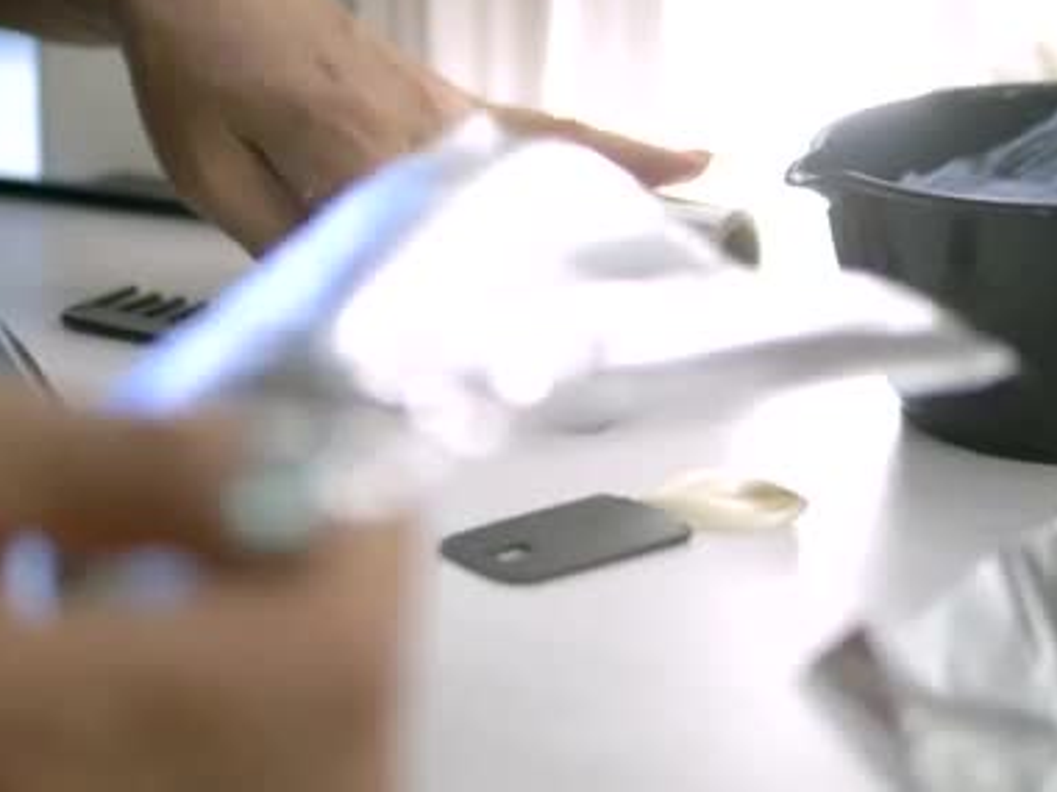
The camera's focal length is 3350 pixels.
What distance is the black comb from the camera at? Tell me briefly. Around 118.7 cm.
What distance is the surface at x=966, y=521 from the camera at? Tell me briefly. Around 102.0 cm.
What distance is the surface at x=602, y=660 from the camera at? Tell me briefly. Around 91.5 cm.
